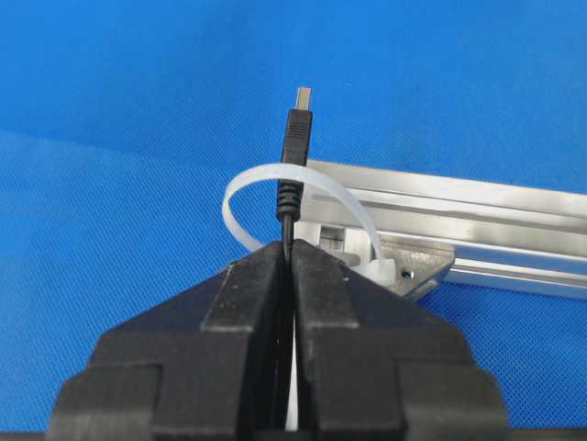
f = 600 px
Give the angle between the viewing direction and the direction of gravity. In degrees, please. 32°.
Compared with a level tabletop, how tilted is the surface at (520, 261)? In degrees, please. 87°.
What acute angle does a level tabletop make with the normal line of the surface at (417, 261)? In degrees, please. 84°.
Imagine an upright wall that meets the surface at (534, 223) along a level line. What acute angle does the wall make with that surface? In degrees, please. 83°.
